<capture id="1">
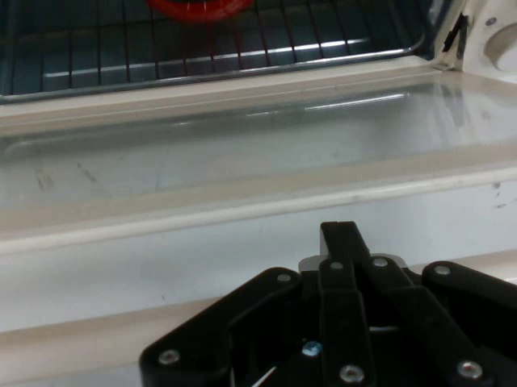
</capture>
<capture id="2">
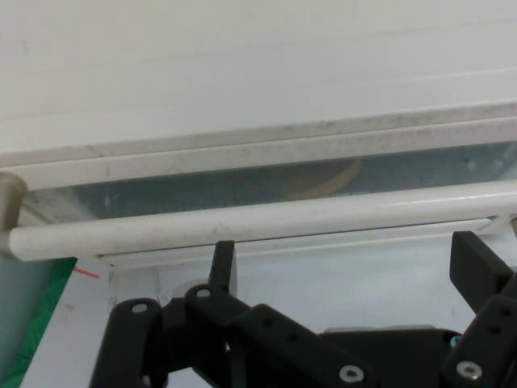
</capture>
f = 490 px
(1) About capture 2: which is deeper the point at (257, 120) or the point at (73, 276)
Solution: The point at (73, 276)
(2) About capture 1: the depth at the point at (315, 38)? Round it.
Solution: 18 in
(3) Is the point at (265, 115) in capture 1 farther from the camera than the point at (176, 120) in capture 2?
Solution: Yes
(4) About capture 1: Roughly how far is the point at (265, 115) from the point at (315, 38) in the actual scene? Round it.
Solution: 3 in
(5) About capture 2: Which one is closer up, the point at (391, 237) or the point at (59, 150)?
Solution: The point at (59, 150)
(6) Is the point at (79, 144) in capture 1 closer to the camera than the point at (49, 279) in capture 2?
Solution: Yes
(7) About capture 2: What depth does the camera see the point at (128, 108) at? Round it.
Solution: 12 in
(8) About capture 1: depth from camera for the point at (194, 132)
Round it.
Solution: 18 in
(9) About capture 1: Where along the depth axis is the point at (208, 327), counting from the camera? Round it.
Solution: 5 in
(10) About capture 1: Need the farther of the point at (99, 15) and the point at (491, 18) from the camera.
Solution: The point at (99, 15)
